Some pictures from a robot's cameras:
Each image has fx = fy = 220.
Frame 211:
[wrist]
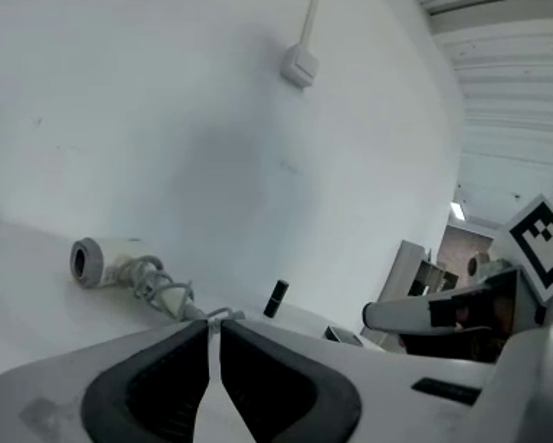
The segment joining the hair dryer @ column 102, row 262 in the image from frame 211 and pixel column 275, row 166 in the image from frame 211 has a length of 46.4 cm.
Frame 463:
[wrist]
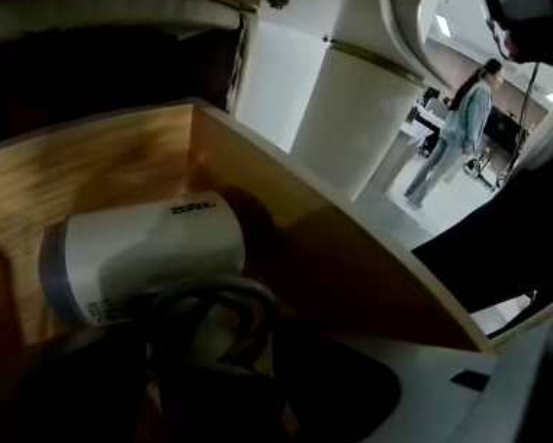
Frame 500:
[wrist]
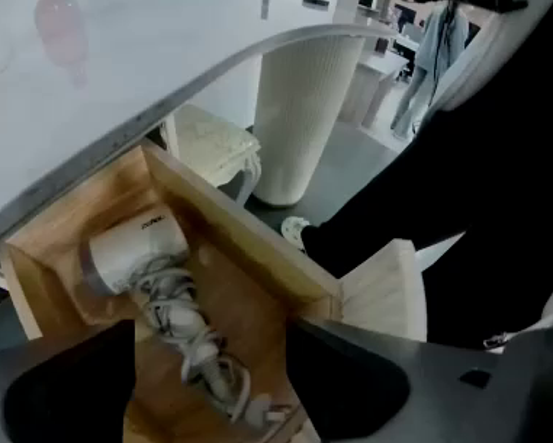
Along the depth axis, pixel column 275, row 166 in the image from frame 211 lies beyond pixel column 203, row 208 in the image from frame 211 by 9.4 cm.
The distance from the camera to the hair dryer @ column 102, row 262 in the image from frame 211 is 22.4 cm.
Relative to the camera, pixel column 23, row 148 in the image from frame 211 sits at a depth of 22.3 cm.
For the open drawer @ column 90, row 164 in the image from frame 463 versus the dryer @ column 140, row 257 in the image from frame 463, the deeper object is the open drawer.
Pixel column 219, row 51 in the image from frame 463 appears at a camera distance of 13.7 cm.
